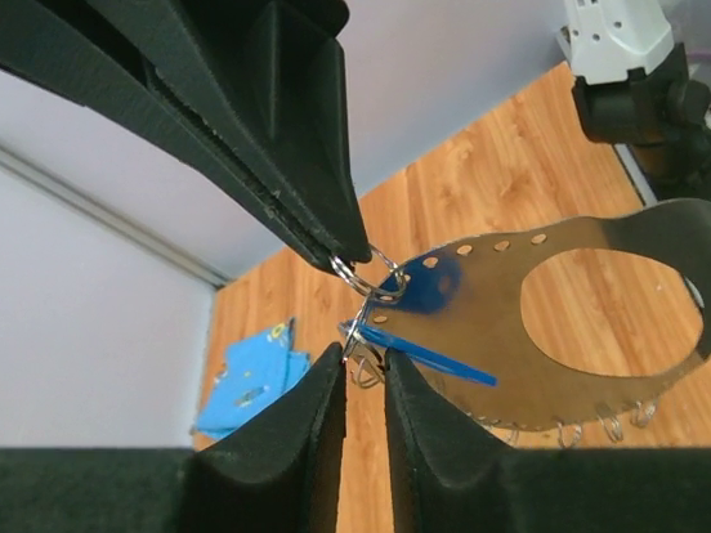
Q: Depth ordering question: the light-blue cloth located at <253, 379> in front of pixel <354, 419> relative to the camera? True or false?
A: false
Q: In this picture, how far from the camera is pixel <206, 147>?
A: approx. 13.3 centimetres
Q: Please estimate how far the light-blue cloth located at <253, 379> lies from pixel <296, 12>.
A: approx. 70.0 centimetres
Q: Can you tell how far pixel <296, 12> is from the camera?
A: approx. 16.3 centimetres
